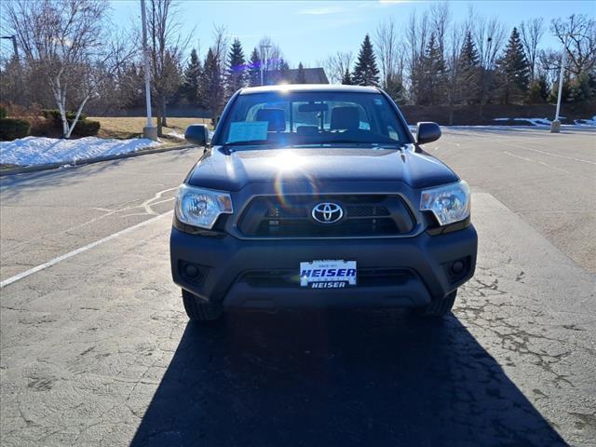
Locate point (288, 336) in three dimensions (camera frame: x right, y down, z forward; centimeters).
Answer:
(-7, 81, 350)

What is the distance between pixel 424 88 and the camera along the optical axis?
194ft

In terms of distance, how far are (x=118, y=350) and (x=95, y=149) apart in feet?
51.9

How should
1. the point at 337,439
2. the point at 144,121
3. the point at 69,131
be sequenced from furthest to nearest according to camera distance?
the point at 144,121 > the point at 69,131 > the point at 337,439

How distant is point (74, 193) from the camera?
9.94 metres

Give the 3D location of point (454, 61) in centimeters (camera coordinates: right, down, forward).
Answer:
(1696, -1747, 5306)

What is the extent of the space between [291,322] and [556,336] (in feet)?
6.25

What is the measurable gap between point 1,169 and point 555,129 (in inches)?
1335

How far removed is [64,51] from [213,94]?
13.7 m

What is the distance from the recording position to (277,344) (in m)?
3.40

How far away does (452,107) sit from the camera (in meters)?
52.6

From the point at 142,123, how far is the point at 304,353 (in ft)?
101

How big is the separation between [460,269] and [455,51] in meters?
58.4

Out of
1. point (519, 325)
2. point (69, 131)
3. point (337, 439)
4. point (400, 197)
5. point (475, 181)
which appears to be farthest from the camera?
point (69, 131)

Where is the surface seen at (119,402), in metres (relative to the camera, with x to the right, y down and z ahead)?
(-1.00, 1.01, 2.77)

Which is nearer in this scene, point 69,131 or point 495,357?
point 495,357

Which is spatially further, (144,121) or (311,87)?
(144,121)

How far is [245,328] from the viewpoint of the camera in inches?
144

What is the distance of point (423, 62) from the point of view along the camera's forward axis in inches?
2281

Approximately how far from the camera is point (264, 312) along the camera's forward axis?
153 inches

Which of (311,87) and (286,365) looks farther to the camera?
(311,87)

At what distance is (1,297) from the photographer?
14.2ft

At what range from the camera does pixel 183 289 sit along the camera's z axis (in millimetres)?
3125
